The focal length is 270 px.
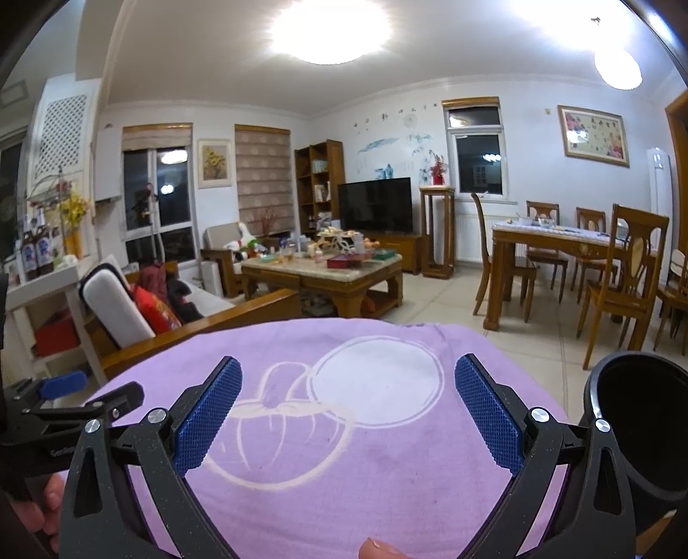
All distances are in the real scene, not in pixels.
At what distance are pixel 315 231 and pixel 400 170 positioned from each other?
166.5 cm

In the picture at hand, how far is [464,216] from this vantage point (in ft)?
10.06

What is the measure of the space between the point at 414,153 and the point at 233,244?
265.1 cm

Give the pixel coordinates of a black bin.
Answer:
(641, 425)

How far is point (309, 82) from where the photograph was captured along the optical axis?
9.202 feet

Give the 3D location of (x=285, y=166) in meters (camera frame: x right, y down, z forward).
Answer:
(-0.982, -1.992, 4.002)

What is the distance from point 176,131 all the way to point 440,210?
3617 millimetres

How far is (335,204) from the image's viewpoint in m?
3.91

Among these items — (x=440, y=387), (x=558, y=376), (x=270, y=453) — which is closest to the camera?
(x=270, y=453)

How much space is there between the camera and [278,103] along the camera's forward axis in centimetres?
336.9

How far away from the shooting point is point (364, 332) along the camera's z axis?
0.38m

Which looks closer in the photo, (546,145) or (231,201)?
(546,145)

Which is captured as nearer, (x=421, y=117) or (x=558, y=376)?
(x=558, y=376)

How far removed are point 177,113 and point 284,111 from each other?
6.153 ft

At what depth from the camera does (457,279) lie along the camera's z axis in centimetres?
290.6

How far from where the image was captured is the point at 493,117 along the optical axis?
2462 mm

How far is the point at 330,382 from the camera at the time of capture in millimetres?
282

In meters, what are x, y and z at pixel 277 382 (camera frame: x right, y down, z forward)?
(-0.079, 0.109, 0.287)
